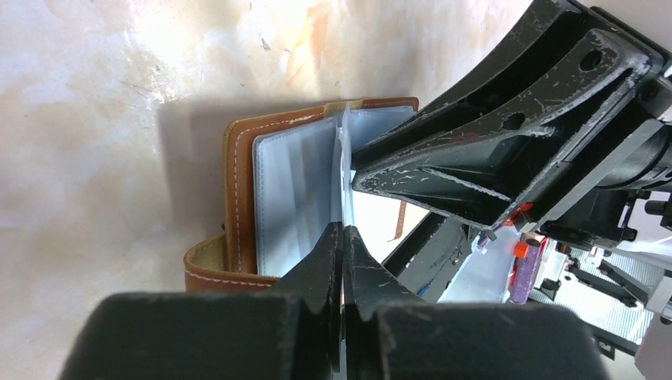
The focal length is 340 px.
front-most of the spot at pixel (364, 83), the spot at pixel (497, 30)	The spot at pixel (364, 83)
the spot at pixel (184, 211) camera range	0.125 m
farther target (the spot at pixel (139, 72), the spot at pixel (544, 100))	The spot at pixel (544, 100)
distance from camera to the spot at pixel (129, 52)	0.097 m
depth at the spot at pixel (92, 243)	0.104 m
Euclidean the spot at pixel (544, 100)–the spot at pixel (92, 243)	0.170 m
